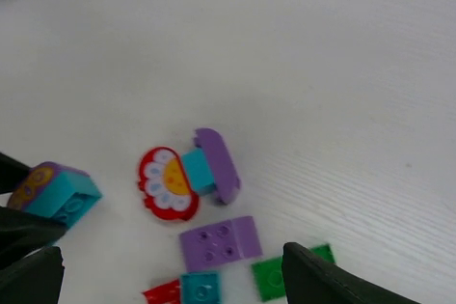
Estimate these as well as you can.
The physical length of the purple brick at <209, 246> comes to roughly 5.9 centimetres.
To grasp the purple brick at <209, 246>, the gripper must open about 3.0 centimetres.
